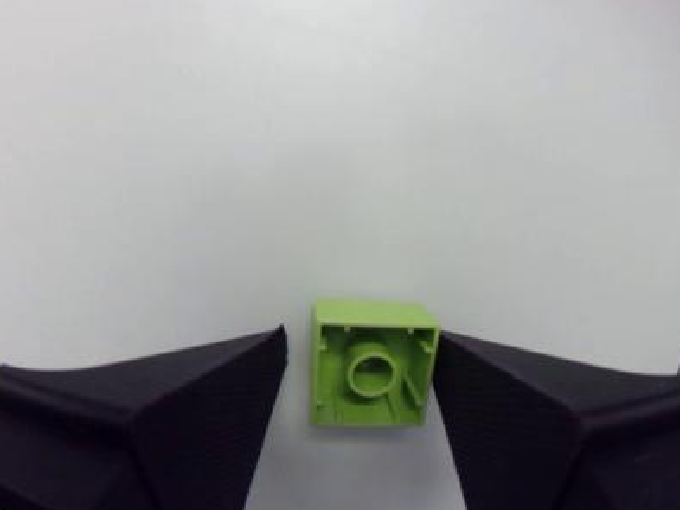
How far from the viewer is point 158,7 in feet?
0.32

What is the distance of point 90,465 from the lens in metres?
0.04

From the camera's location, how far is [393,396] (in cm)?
10.2

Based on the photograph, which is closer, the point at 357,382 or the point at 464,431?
the point at 464,431

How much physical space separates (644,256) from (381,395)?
0.394 ft

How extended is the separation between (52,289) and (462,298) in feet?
0.46

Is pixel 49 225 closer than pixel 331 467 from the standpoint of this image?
Yes

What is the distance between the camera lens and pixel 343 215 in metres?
0.11

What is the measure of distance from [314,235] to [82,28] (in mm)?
110

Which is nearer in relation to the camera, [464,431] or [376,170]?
[464,431]

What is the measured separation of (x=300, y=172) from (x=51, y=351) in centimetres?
11.5

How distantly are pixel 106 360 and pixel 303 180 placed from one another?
93mm

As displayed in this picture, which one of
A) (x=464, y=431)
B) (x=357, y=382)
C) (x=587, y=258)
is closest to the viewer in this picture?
(x=464, y=431)

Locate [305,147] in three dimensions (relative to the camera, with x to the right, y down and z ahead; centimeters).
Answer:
(-1.0, -3.1, 11.0)

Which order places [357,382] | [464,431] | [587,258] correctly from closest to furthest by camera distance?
[464,431]
[357,382]
[587,258]

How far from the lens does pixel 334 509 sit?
0.438 feet

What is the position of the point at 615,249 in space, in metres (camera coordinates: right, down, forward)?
(0.104, -0.001, 0.123)

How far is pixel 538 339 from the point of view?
4.97 inches

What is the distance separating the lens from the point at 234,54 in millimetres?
103

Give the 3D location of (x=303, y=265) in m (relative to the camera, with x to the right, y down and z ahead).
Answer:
(-0.011, 0.003, 0.116)

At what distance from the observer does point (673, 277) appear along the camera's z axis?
0.421 ft

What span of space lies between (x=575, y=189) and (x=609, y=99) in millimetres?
40

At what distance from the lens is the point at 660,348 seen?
134 millimetres
